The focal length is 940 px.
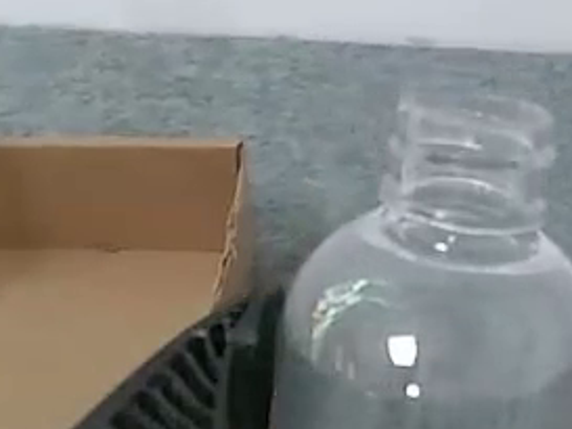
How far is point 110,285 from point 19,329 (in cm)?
3.3

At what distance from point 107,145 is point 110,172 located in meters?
0.012

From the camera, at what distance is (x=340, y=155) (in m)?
0.415

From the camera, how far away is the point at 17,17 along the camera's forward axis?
51.2cm

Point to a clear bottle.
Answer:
(445, 254)

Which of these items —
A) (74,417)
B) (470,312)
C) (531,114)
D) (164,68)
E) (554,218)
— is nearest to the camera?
(470,312)

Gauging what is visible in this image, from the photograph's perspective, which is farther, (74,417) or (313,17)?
(313,17)

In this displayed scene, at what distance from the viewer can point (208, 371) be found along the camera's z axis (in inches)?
4.56

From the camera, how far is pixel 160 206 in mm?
362

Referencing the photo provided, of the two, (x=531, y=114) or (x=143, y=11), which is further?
(x=143, y=11)

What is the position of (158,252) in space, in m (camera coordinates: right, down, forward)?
(-0.048, 0.014, 0.378)

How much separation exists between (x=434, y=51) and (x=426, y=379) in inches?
14.69

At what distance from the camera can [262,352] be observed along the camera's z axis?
121mm

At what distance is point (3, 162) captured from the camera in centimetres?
35.6

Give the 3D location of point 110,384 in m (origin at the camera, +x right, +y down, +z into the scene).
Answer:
(-0.058, 0.056, 0.336)

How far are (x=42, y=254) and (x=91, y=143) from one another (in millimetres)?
58

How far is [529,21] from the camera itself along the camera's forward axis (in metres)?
0.454

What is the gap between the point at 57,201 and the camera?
0.367 meters
